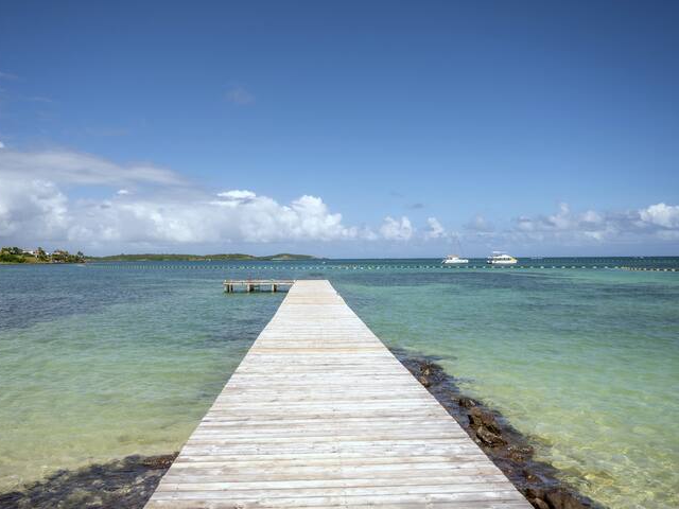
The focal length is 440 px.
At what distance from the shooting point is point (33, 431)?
8.69m

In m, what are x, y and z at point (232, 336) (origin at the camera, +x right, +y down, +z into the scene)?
(-4.55, 3.53, 18.79)

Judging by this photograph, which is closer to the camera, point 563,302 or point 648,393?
point 648,393

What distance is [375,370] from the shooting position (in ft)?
31.5

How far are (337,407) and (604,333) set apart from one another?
56.6ft

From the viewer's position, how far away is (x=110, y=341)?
17.6 m

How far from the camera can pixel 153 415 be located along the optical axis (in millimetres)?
9521

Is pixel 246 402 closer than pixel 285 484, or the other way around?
pixel 285 484

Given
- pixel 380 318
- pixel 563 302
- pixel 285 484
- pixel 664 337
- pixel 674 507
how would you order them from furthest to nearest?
1. pixel 563 302
2. pixel 380 318
3. pixel 664 337
4. pixel 674 507
5. pixel 285 484

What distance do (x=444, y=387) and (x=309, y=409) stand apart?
18.6 ft

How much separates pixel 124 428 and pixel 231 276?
70.3m

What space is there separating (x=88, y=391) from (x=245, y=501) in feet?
28.4

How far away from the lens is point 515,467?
287 inches

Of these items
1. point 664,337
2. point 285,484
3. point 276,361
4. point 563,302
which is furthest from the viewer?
point 563,302

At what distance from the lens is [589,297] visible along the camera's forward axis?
1422 inches

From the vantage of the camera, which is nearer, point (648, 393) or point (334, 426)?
point (334, 426)

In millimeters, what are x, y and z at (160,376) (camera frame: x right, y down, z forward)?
(-5075, 3490, 12472)

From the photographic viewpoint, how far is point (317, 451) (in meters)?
5.64

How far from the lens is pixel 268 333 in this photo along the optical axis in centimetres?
1405

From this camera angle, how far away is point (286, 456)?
549 centimetres

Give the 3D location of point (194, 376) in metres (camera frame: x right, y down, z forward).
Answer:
(-4.13, 3.51, 12.54)

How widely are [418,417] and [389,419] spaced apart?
461 mm

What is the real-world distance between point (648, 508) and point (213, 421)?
20.8 ft
